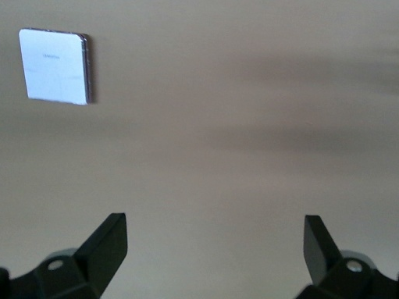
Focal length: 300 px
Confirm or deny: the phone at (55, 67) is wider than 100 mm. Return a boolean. False
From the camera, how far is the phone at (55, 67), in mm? 363 mm
